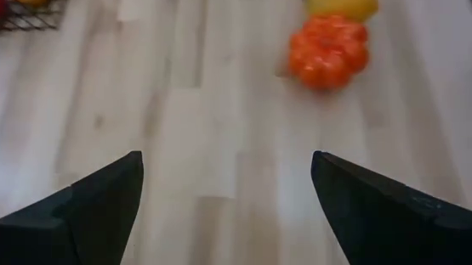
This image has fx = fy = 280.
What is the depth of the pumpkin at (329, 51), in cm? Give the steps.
Actual span ≈ 7.3 cm
Edge pixels: (329, 16), (329, 89)
Span in pixels = 89 − 16 = 73 px
Depth = focal length × actual span / span in pixels = 280 × 7.3 / 73 = 28.0 cm
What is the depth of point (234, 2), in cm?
38.0
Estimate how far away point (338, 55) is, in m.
0.262
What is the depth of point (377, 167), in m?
0.275
